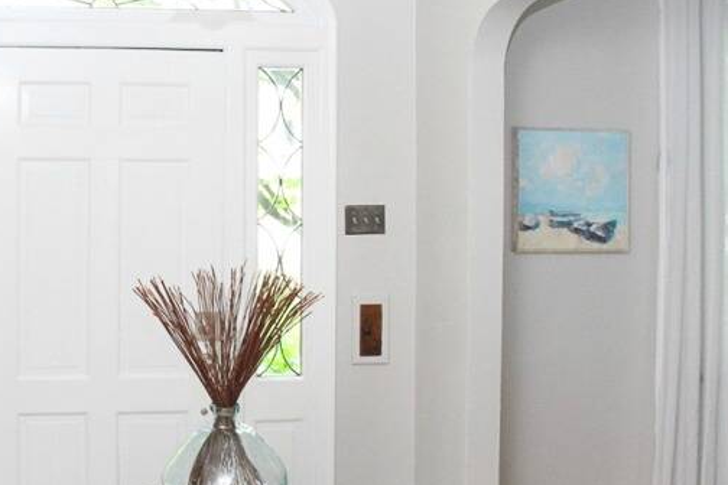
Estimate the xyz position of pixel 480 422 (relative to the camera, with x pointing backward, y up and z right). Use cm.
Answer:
(-429, -63, 41)

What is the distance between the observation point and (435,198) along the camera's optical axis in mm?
4570

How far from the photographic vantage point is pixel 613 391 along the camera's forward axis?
5.00 m

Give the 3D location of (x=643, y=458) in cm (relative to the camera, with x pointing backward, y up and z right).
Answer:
(-505, -88, 114)

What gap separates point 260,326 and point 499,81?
162 centimetres

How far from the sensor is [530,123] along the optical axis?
15.8 ft

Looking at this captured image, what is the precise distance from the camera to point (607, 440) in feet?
16.5

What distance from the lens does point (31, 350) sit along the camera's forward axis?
4485 millimetres

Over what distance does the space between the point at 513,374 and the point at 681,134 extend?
1142 mm

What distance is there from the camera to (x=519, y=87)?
482 centimetres

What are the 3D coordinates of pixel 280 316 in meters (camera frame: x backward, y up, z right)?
(-3.08, -0.19, -0.21)

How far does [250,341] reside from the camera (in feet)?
9.96

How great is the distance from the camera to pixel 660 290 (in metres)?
4.85

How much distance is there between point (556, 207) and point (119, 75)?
177 cm

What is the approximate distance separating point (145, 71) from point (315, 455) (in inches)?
63.0

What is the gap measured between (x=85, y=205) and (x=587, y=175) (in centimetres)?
195

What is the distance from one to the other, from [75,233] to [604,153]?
2.08 m

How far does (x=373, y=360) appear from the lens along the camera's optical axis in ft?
15.5
